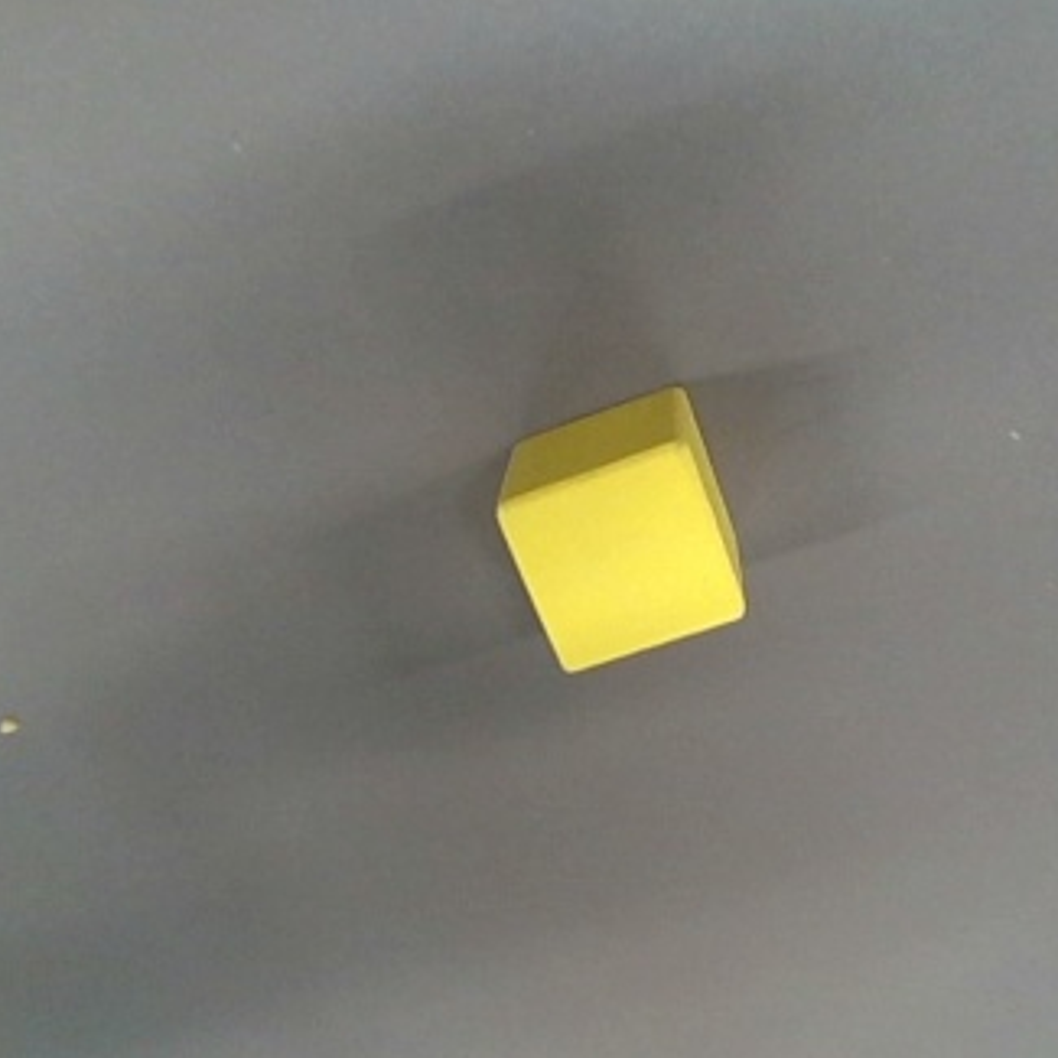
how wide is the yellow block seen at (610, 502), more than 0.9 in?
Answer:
Yes
